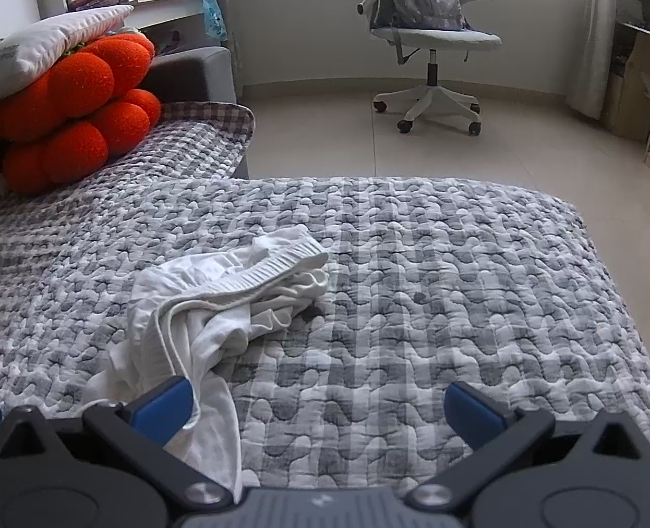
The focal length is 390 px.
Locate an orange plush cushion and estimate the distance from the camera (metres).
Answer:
(76, 110), 0.568 metres

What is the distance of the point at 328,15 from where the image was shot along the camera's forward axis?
193.6 centimetres

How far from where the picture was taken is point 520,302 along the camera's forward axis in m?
0.29

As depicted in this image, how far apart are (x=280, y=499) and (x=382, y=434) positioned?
185 millimetres

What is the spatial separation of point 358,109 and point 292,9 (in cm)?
76.6

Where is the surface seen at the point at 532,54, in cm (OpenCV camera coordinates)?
(128.2, -131.8, 189.5)

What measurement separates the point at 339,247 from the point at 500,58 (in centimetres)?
228.7

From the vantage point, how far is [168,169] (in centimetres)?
63.9

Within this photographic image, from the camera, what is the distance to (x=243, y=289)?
0.28m

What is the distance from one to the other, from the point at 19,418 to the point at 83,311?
0.977 feet

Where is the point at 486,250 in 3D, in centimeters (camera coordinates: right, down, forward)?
(15.4, -1.4, 34.7)

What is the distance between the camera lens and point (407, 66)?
82.47 inches

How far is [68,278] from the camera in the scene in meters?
0.36

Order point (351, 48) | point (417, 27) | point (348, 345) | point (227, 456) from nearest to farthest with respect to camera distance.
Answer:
point (227, 456) → point (348, 345) → point (417, 27) → point (351, 48)

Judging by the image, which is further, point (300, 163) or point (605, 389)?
point (300, 163)

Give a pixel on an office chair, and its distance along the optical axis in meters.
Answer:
(426, 42), 1.415 meters

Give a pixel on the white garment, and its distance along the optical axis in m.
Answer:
(223,303), 0.266 m

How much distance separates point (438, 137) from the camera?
5.334 feet

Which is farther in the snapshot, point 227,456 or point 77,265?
point 77,265

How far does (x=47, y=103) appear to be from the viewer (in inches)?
20.70

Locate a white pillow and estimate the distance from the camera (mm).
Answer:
(35, 58), 461 mm
